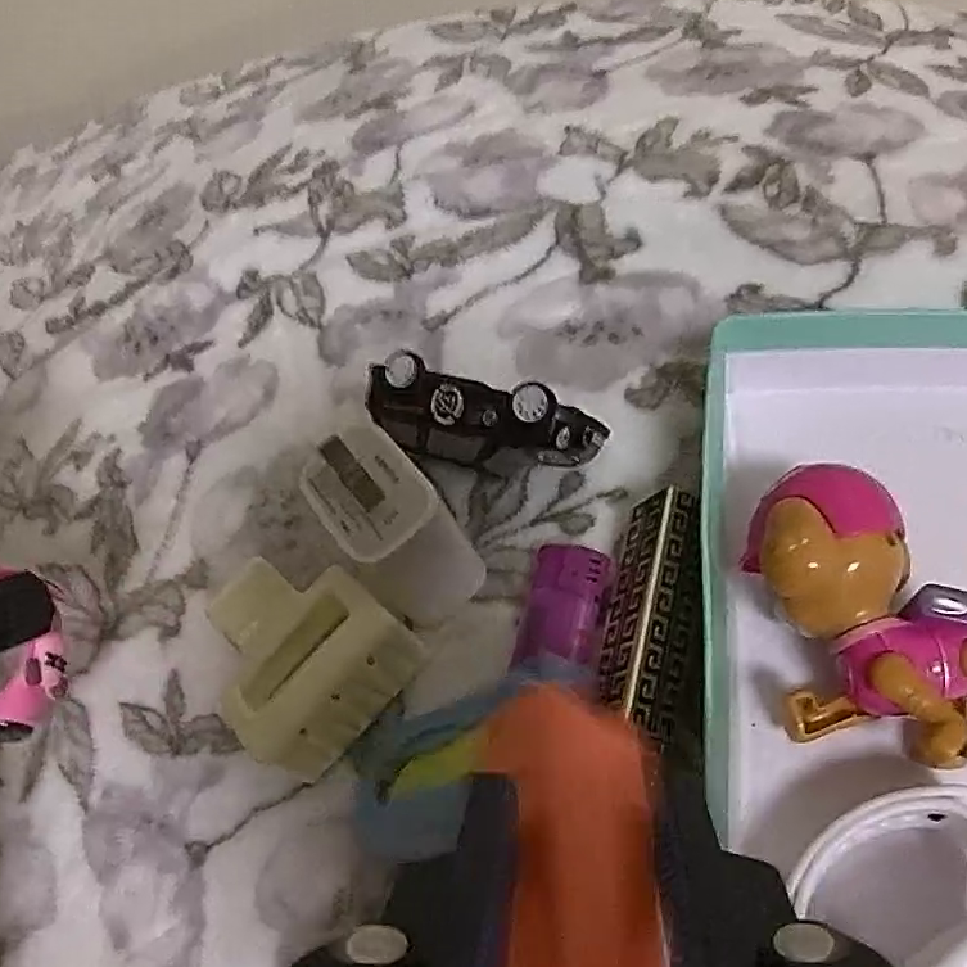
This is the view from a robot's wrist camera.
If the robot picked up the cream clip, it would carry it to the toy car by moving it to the right in the frame.
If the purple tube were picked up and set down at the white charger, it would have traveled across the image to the left.
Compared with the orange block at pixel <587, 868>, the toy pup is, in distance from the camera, farther.
